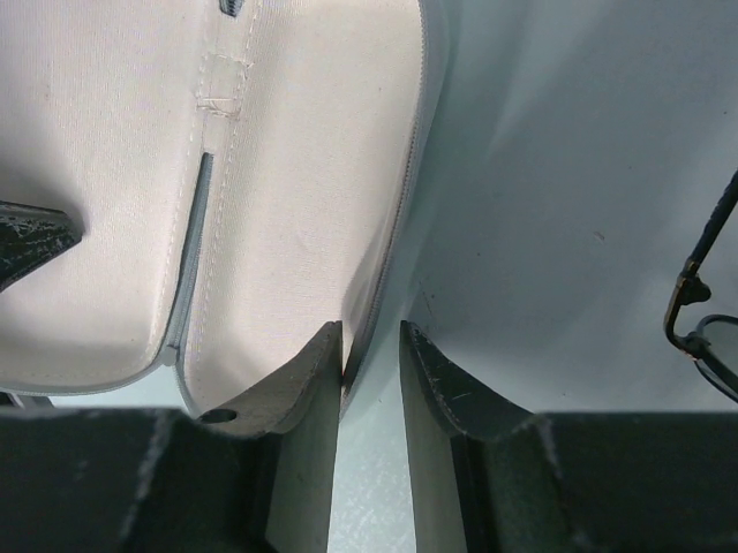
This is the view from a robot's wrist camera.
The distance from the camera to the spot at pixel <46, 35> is 15 cm.
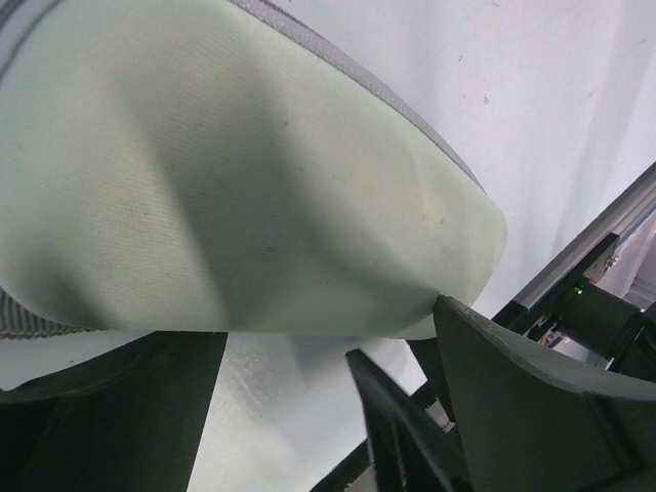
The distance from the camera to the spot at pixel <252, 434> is 21 cm.
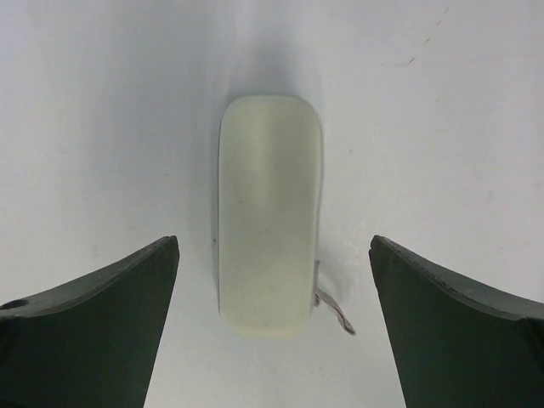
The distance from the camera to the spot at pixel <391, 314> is 12 cm.
